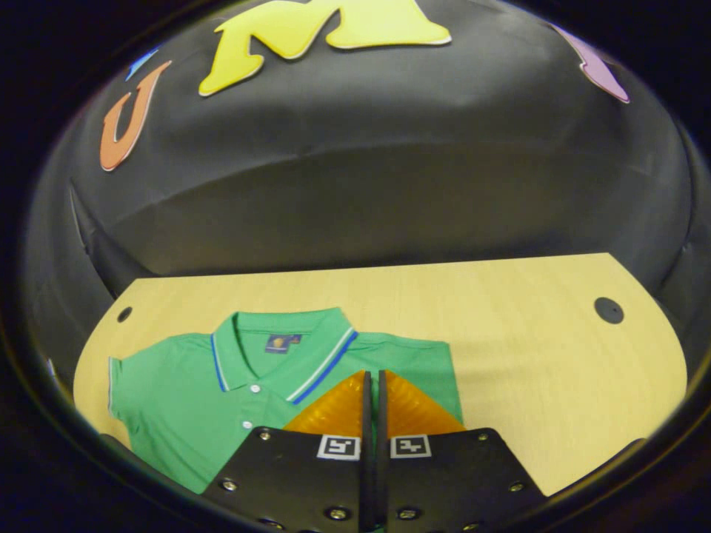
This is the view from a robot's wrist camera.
Tell me the distance from the viewpoint to the spot at pixel 322,296.
a) 31.2 centimeters
b) 15.9 centimeters

a

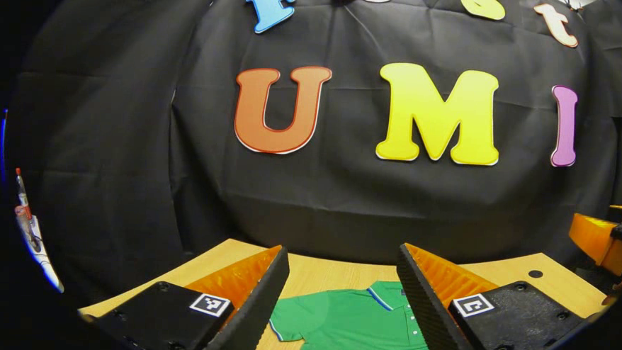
Tell me the distance from the viewpoint to the spot at pixel 413,204.
a) 83.8 centimeters
b) 54.2 centimeters
c) 129.6 centimeters
d) 35.0 centimeters

b

